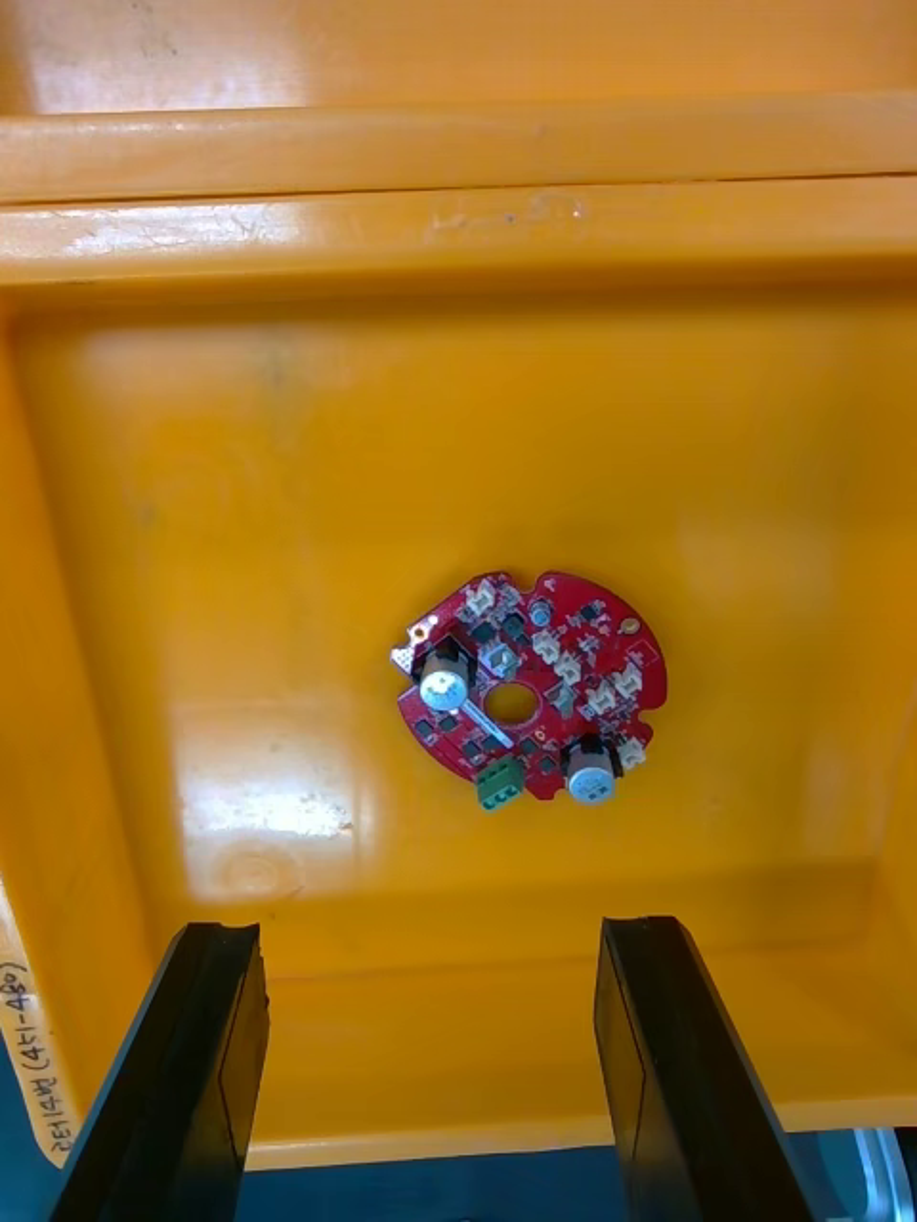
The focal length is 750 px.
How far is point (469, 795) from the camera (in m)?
0.284
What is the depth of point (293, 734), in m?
0.271
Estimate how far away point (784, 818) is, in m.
0.294
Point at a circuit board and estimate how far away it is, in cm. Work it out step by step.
Location: (583, 655)
Edge pixels: (401, 647), (645, 709)
Span in pixels = √((645 − 401)² + (709 − 647)²) = 252 px
Physical span ≈ 8.6 cm
Distance from the camera = focal length × physical span ÷ span in pixels = 750 × 8.6 ÷ 252 = 25.6 cm
